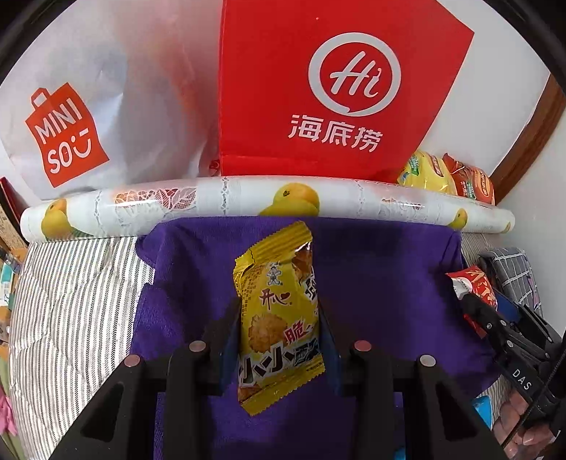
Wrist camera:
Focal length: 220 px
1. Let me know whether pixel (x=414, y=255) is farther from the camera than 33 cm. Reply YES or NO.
NO
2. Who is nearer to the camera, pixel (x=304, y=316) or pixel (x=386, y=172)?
pixel (x=304, y=316)
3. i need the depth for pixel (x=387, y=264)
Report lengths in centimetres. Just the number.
21.6
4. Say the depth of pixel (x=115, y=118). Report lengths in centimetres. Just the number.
12.0
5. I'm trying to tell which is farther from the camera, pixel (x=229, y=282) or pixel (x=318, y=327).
pixel (x=229, y=282)
